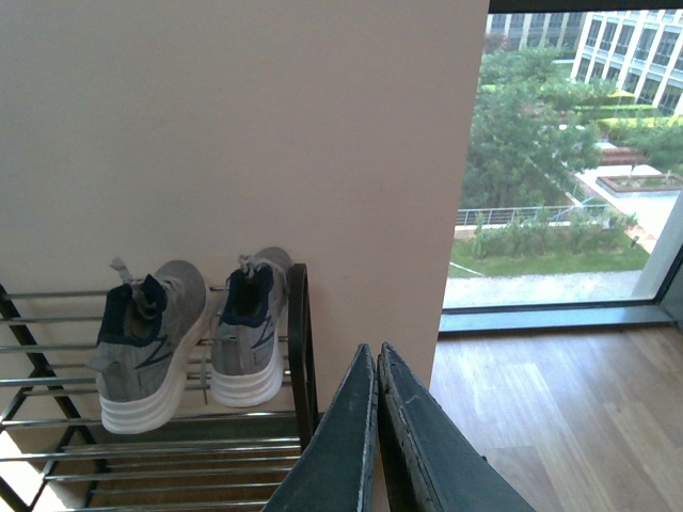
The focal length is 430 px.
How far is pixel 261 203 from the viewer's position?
0.603 metres

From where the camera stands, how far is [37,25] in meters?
0.469

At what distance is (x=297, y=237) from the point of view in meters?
0.634

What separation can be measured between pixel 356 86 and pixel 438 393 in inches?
36.17

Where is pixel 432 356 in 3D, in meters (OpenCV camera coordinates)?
(0.168, 0.178, 0.788)

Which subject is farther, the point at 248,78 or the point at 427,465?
the point at 248,78

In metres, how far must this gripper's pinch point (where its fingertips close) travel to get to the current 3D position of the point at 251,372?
0.370

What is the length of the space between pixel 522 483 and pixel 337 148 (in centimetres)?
86.9

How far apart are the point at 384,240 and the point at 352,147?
0.500 feet

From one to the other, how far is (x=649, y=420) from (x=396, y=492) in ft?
4.424

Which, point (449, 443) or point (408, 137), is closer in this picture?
point (449, 443)

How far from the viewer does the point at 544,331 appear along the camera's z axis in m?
1.396

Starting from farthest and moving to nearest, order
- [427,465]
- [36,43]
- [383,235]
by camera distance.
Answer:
1. [383,235]
2. [36,43]
3. [427,465]

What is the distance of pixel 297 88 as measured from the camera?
0.523 metres

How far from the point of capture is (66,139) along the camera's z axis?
53.9cm

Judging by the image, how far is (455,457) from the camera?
65 mm

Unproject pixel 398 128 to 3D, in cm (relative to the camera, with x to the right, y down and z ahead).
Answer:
(7.5, -17.5, 55.8)

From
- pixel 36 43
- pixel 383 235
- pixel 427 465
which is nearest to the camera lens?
pixel 427 465

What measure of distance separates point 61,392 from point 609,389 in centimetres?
133.6

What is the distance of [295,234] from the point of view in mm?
632

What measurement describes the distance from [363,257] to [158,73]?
14.53 inches

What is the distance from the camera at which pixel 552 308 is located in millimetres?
1494

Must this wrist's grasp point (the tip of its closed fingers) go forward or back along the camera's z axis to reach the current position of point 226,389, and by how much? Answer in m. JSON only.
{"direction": "forward", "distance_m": 0.346}

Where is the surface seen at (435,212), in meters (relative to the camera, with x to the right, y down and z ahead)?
(0.139, -0.071, 0.627)

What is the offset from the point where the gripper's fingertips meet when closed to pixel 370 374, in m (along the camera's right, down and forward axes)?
(-0.002, 0.000, -0.016)

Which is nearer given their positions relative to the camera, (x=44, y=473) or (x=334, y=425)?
(x=334, y=425)

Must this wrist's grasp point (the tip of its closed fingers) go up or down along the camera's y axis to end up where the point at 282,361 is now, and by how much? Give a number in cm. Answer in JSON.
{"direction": "down", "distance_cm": 9.7}
